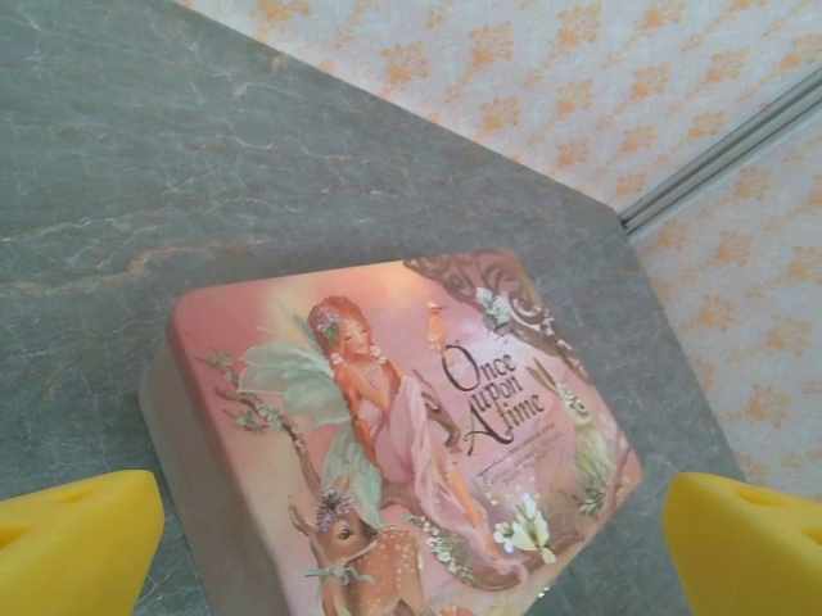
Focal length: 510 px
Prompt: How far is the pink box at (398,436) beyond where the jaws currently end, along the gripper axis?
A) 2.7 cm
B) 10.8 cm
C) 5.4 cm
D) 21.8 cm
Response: B

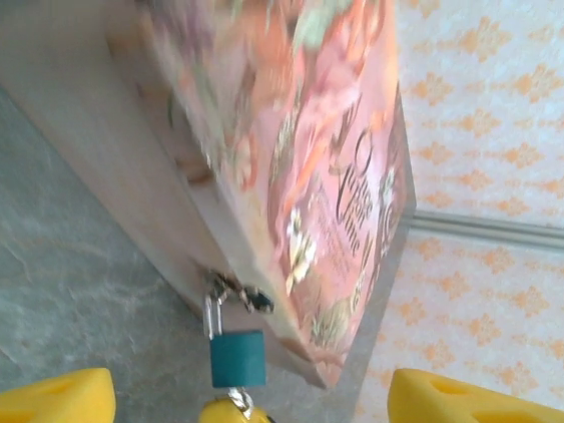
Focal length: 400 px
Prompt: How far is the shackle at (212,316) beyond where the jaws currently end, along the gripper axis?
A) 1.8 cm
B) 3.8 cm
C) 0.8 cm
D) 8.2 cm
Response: D

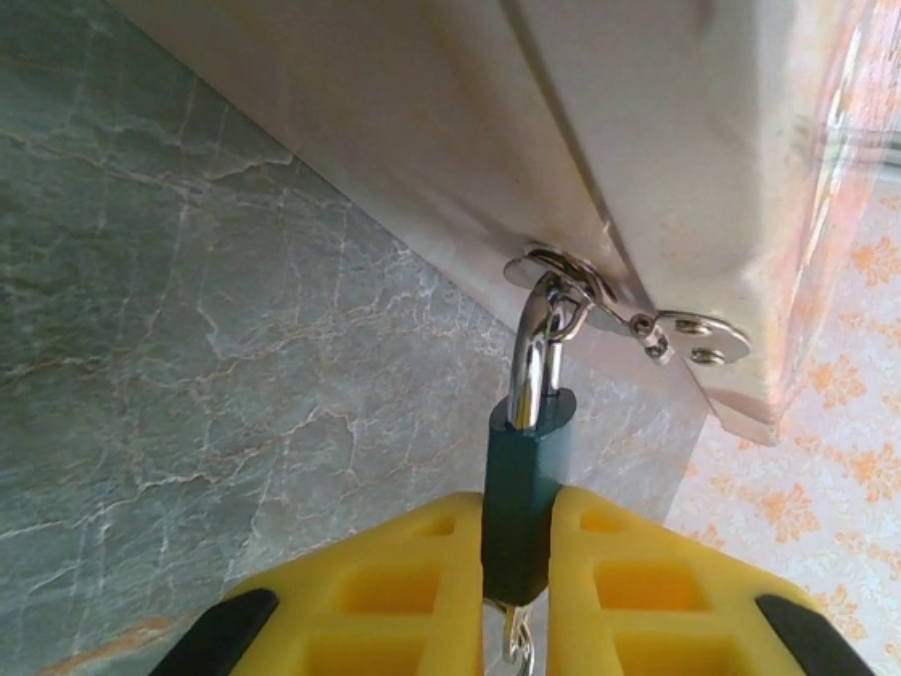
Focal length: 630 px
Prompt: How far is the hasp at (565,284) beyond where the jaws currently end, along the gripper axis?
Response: 1.0 cm

